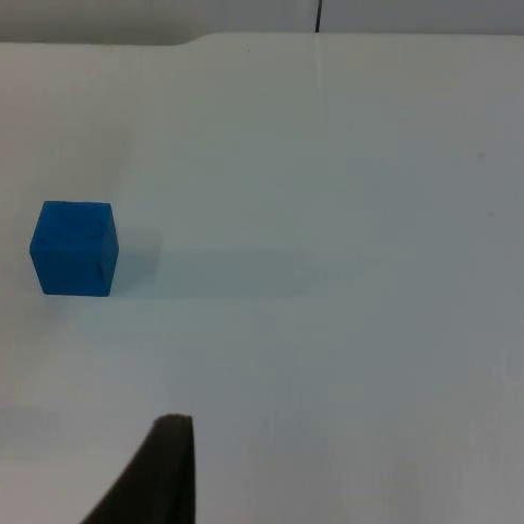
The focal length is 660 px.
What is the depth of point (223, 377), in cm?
45.2
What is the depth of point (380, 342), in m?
0.472
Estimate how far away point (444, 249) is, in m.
0.530
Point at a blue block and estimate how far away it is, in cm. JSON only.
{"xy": [74, 248], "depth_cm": 46.1}
